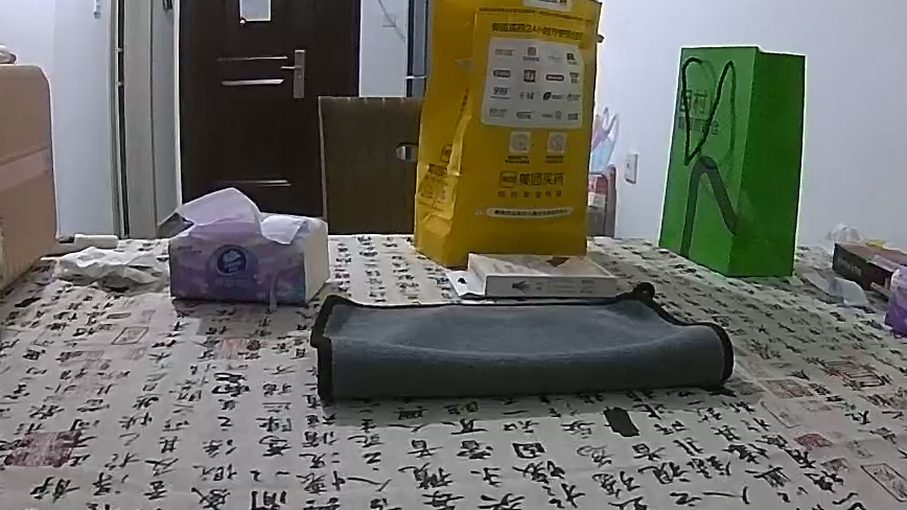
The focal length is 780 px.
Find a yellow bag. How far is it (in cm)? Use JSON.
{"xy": [512, 63], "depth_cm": 77.0}
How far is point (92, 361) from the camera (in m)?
0.556
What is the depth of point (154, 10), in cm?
415.2
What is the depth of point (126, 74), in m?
3.913
